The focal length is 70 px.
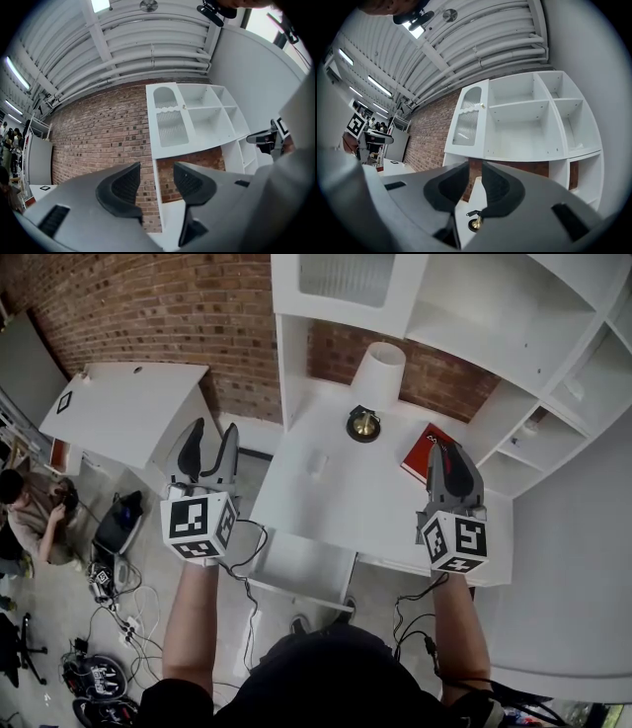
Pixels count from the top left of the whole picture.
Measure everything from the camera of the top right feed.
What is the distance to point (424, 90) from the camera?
60.99 inches

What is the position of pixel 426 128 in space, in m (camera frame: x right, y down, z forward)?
(-1.081, 0.077, 1.451)

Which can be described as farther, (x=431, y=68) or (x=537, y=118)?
(x=431, y=68)

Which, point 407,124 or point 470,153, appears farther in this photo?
point 407,124

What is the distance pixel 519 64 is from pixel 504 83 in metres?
0.794

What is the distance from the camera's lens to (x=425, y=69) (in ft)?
4.640

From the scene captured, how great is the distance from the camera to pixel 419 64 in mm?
1289

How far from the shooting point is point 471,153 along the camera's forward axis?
15.53 inches

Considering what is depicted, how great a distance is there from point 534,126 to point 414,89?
3.332 metres

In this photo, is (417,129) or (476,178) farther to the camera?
(417,129)

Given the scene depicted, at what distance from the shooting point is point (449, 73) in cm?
141.5

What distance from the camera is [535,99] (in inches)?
22.13

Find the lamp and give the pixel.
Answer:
(475,224)

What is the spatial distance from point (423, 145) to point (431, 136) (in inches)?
10.90

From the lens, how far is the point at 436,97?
1.850 m

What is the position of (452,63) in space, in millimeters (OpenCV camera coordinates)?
(-518, -1369, 1326)

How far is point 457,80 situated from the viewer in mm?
1355

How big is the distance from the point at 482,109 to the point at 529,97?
53.1 centimetres
